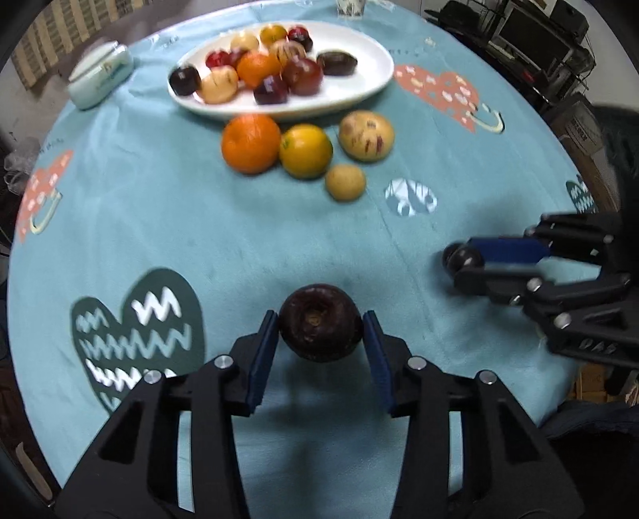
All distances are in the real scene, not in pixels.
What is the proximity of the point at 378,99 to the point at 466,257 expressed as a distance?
0.192 metres

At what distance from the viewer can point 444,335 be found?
0.144 m

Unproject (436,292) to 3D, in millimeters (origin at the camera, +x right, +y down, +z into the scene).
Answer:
(80, 27, 154)

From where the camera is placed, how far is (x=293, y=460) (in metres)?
0.111

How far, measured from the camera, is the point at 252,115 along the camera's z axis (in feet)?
0.504

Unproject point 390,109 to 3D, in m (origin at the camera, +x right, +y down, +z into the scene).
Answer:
(0.073, -0.149, 0.214)

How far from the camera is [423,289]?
0.509 ft

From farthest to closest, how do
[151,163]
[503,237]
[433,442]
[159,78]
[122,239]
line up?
[159,78], [151,163], [122,239], [503,237], [433,442]

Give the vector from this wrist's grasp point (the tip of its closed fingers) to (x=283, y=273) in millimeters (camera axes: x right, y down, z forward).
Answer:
(-22, -22, 22)

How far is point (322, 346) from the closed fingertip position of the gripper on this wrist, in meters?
0.022

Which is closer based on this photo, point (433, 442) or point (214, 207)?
point (433, 442)

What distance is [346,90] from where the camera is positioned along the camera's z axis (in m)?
0.212

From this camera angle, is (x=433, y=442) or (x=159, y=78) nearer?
(x=433, y=442)

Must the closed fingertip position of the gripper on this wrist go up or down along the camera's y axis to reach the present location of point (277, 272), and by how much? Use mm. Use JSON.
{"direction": "up", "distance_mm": 23}

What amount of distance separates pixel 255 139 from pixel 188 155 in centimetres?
7.7

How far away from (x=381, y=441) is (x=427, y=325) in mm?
83

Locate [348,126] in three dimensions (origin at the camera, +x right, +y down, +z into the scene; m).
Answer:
(0.022, -0.097, 0.168)

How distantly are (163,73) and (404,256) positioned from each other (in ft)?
1.316

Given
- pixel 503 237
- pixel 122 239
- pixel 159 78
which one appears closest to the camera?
pixel 503 237

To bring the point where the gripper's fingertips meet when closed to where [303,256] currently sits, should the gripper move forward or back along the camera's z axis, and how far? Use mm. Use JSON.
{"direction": "forward", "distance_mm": 27}

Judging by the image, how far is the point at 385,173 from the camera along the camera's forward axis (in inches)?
7.28

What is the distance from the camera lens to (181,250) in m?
0.153

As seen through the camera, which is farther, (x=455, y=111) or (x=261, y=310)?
(x=455, y=111)

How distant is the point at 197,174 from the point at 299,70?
0.424 ft

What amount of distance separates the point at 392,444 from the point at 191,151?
274mm

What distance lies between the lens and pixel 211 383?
6.3cm

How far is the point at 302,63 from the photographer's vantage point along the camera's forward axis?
0.174 m
